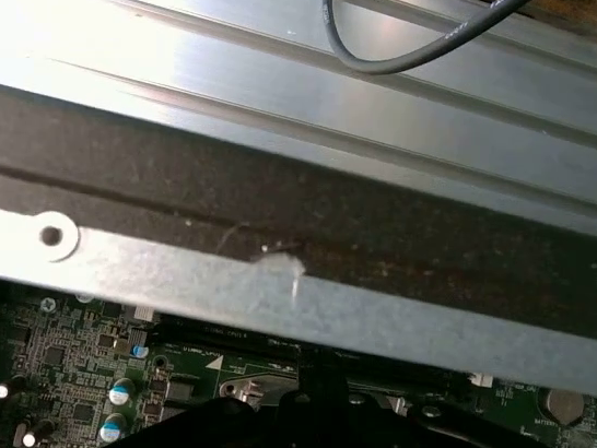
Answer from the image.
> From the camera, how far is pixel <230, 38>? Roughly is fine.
224 millimeters
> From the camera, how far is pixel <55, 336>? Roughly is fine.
182 millimeters
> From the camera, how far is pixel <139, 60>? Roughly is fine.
217 millimeters
